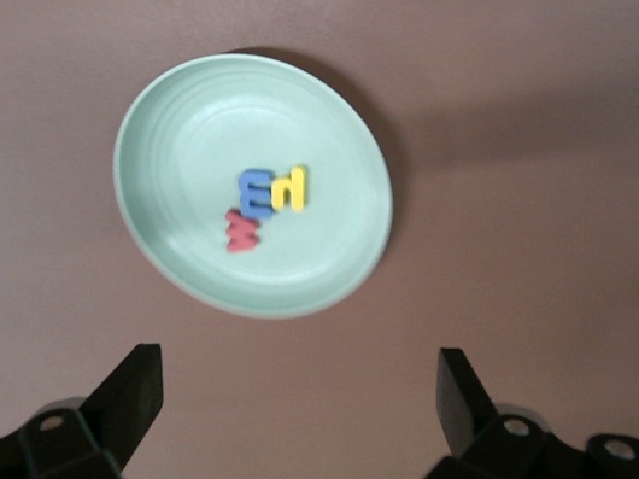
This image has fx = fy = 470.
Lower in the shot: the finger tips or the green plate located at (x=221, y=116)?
the finger tips
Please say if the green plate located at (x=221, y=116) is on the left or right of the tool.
left
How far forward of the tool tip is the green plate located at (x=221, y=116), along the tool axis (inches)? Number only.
6.8
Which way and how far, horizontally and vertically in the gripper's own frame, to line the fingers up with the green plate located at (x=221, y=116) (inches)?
left: 2.6 / up: 4.0
